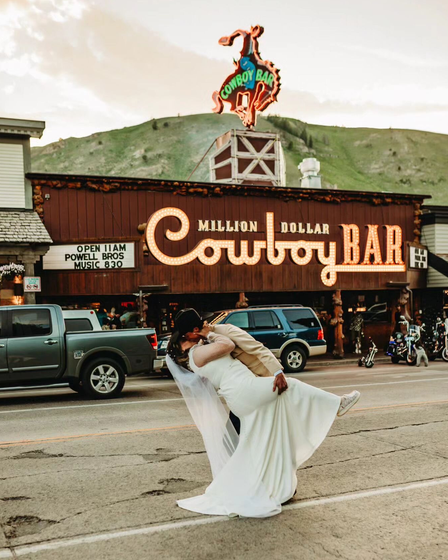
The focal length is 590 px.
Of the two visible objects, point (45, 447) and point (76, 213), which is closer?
point (45, 447)

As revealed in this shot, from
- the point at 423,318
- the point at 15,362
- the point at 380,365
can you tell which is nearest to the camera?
the point at 15,362

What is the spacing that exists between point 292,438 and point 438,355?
59.0 feet

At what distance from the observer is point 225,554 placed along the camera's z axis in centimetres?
420

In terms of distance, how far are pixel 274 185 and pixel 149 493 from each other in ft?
71.3

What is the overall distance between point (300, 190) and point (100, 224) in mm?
8094

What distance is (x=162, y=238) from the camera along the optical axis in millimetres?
21541

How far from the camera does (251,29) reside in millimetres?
28986

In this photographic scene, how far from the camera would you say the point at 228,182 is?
93.0ft

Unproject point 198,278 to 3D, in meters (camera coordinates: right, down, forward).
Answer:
(-0.94, -0.05, 21.91)

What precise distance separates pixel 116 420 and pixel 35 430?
1317 mm

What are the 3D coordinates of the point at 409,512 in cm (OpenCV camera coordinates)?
(158, 198, 502)

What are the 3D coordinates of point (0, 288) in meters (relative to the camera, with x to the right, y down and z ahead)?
(-7.73, 0.30, 20.60)

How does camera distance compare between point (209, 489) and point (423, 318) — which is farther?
point (423, 318)

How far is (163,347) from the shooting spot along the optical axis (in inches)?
663

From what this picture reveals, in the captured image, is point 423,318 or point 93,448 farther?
point 423,318

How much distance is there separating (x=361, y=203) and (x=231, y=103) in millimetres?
9341

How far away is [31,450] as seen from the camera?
7735mm

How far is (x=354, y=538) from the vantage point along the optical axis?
448 centimetres

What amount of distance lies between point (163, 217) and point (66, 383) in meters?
10.2

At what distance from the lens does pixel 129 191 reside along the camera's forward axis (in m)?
21.3

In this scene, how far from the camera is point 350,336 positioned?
2576 centimetres

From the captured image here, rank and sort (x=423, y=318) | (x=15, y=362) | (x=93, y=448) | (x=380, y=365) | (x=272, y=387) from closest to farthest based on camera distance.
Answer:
(x=272, y=387) → (x=93, y=448) → (x=15, y=362) → (x=380, y=365) → (x=423, y=318)
